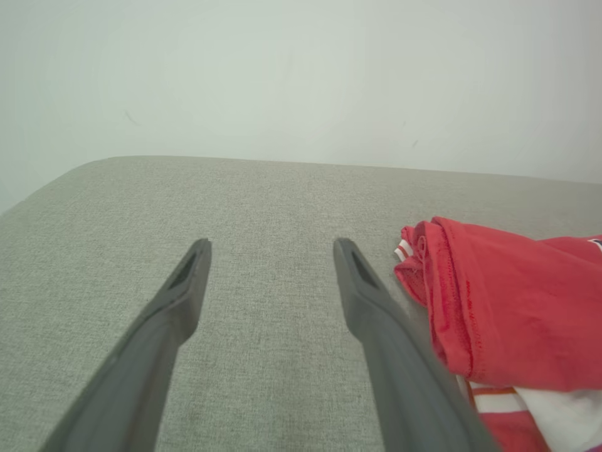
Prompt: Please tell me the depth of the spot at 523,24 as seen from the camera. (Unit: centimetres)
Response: 56.8

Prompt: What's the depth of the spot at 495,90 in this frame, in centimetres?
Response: 62.4

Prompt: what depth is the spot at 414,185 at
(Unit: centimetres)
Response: 43.4

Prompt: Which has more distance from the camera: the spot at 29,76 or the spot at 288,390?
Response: spot at 29,76

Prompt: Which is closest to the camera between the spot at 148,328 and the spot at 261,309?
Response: spot at 148,328

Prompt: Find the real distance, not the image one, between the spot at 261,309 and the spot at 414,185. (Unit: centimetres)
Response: 30.3

